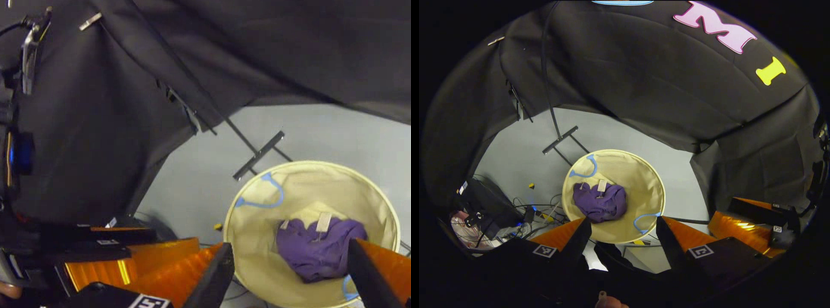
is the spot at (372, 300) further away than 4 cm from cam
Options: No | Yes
Yes
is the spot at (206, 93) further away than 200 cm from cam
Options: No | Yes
No
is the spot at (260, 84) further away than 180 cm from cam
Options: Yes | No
No
